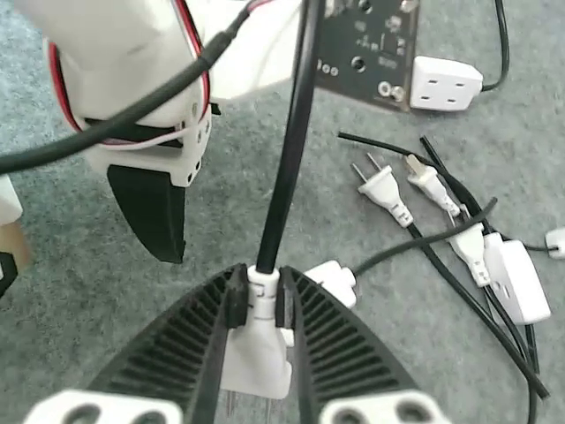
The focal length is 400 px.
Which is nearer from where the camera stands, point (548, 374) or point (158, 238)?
point (158, 238)

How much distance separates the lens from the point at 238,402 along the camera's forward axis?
216 mm

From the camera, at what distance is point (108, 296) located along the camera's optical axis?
8.04 inches

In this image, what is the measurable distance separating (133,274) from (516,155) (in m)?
0.277

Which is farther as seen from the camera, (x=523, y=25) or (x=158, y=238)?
(x=523, y=25)

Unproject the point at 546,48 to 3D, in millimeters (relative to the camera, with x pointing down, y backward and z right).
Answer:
(-137, -342, 229)

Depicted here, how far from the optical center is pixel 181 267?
0.218m

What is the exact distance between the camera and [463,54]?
0.314 meters

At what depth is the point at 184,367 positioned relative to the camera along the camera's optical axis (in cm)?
8.7

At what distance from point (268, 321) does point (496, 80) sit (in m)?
0.291

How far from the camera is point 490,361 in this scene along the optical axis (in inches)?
10.17

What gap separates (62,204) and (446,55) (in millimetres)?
284

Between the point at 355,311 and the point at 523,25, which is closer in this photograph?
the point at 355,311

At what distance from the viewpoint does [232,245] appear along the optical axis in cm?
22.8

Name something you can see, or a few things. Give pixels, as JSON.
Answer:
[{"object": "plug", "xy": [256, 359]}]

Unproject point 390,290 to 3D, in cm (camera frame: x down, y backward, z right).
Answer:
(5.2, -25.2, 7.0)

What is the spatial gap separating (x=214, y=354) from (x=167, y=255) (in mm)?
86

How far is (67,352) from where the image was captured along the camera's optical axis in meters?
0.195
